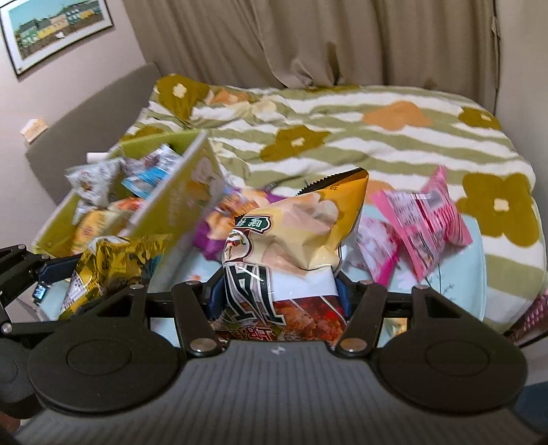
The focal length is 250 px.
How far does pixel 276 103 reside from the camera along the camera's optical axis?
3.510 feet

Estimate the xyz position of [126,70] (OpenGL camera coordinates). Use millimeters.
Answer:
(-1000, 944, -1280)

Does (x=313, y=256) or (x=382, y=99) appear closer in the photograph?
(x=313, y=256)

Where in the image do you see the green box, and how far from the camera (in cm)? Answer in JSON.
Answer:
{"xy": [171, 202], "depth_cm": 31.7}

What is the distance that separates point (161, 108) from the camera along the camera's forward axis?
118.7 cm

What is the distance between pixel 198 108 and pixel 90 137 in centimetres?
62.9

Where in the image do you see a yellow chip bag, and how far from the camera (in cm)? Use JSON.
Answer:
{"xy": [294, 239], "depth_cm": 11.7}

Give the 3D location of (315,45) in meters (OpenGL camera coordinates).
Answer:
(0.190, 0.837, -1.069)

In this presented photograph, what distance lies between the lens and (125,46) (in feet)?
3.964

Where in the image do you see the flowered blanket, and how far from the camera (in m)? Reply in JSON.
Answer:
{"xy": [342, 136], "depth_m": 0.793}

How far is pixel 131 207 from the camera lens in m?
0.350

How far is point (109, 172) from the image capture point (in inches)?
15.26

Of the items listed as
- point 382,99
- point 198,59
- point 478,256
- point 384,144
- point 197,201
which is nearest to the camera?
point 478,256

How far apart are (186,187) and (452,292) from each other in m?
0.374

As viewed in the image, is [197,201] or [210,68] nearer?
[197,201]

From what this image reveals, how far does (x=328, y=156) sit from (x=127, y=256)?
65.5cm

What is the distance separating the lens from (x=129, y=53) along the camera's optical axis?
1.259 meters

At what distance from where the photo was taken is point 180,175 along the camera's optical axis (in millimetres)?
329

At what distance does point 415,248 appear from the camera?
0.261 m

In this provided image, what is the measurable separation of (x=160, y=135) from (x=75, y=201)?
0.696 ft
